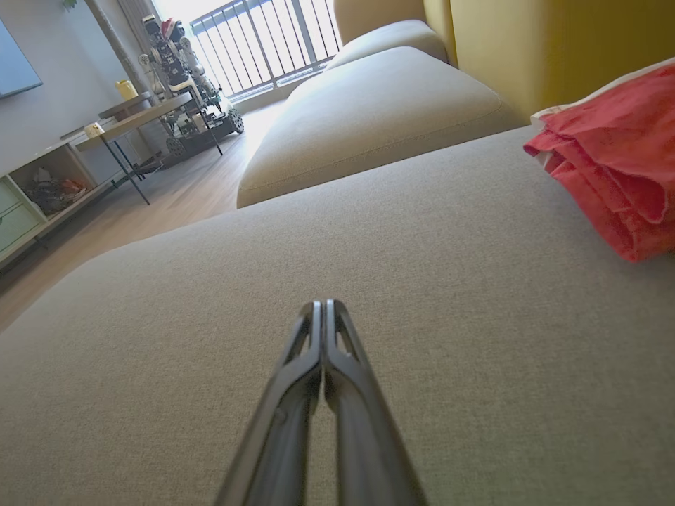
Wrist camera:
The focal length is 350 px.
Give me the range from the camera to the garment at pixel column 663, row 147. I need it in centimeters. 20.5
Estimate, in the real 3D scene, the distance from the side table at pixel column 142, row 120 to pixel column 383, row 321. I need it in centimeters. 236.1
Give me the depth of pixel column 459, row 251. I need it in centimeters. 25.7
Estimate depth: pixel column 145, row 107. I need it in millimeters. 2840
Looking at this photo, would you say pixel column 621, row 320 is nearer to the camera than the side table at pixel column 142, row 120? yes
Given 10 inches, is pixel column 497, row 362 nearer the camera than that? yes
